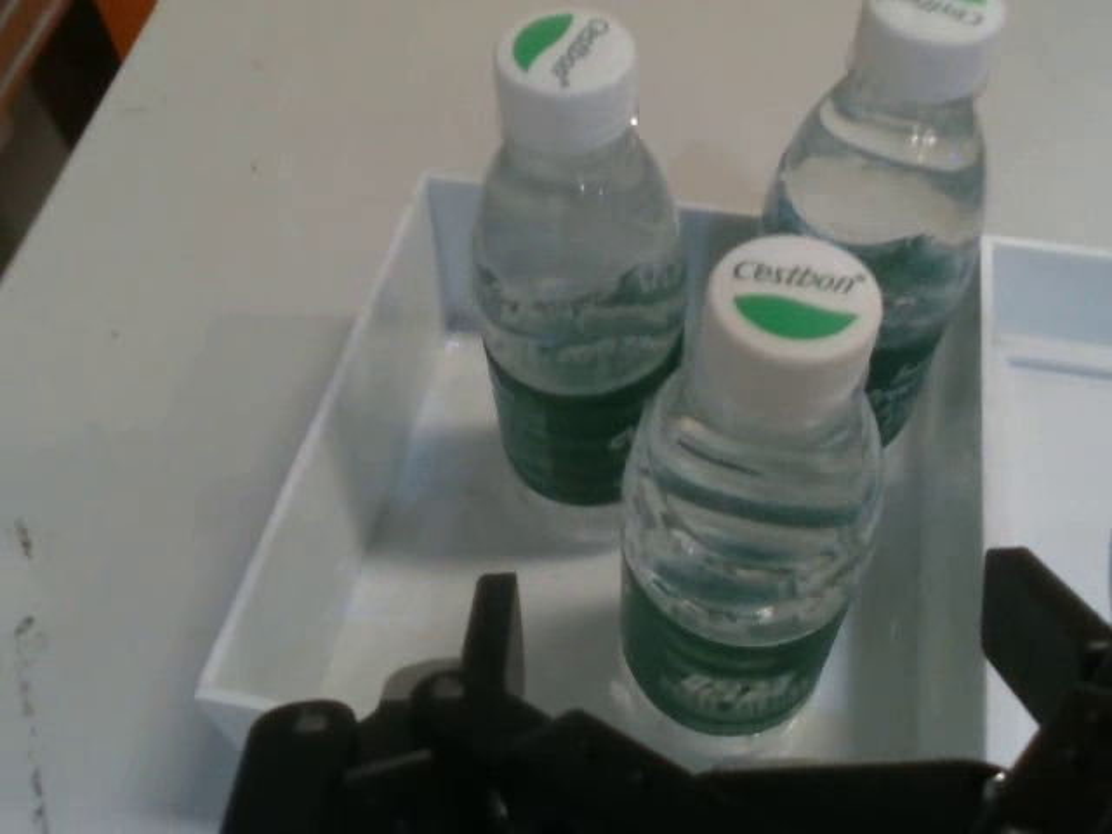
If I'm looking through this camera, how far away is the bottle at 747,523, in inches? 8.5 in
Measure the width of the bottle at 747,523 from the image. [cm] 5.5 cm
